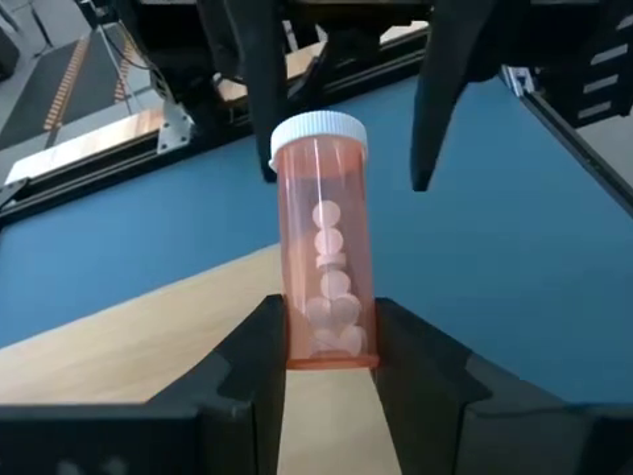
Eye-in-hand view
<question>Can you estimate how far pixel (321, 314) is from the pink bottle at pixel (322, 238)? Reply in plain English.</question>
<answer>0.7 inches</answer>
<question>Can you estimate how far pixel (272, 381) is from pixel (288, 169)? Reply in plain English.</question>
<answer>2.2 inches</answer>
<question>Can you estimate how far pixel (227, 190) is from pixel (534, 52)? Reply in plain English.</question>
<answer>16.0 inches</answer>
<question>Can you estimate how far pixel (620, 37) is from pixel (572, 380)? Reply in plain English.</question>
<answer>19.4 inches</answer>
<question>How far does the camera sit from pixel (534, 52)? Reply in plain English.</question>
<answer>6.7 inches from the camera.</answer>
<question>Which one is closer to the lens, the pink bottle at pixel (322, 238) or pixel (620, 37), in this image? Reply in plain English.</question>
<answer>The pink bottle at pixel (322, 238) is nearer the lens.</answer>
